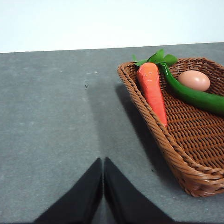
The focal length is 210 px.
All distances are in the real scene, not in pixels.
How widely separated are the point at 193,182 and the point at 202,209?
0.057m

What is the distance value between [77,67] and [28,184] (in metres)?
0.387

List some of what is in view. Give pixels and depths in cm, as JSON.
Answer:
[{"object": "green pepper", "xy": [203, 99], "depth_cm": 36.3}, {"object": "carrot", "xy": [153, 91], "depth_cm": 35.3}, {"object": "egg", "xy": [193, 80], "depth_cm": 40.7}, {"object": "basket", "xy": [193, 135], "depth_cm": 31.9}]

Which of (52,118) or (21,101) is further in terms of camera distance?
(21,101)

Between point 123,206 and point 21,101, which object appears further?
point 21,101

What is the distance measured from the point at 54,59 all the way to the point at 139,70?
0.341m

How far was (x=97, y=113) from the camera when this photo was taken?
1.265 feet

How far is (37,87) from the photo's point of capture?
1.561 ft

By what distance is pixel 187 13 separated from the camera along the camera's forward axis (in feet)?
2.355

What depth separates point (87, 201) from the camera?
0.077 m

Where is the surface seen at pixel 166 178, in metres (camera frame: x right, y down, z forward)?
(0.067, 0.082, 0.266)

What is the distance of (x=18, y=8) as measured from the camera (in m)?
0.622

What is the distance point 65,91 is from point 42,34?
1.051ft

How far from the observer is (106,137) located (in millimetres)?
330

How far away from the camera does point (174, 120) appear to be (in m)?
0.350

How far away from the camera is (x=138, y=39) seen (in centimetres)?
73.7

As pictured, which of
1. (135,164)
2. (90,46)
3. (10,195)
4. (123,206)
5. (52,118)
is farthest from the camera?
(90,46)

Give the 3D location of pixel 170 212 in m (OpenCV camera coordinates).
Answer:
(0.062, 0.107, 0.229)
